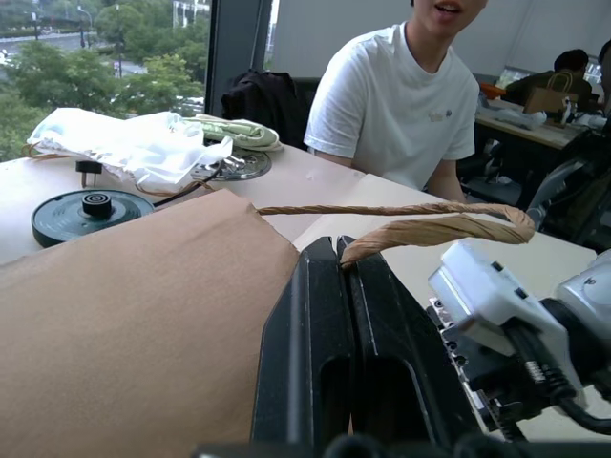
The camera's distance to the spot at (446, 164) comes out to 941 mm.
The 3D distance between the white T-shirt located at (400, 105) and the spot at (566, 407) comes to 792 mm.
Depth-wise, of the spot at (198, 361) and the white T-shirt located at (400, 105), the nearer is the spot at (198, 361).
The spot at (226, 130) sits 701 mm from the camera.
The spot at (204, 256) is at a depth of 117 mm.
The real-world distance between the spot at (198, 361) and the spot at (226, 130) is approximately 662 mm.
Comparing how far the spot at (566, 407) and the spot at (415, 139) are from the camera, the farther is the spot at (415, 139).
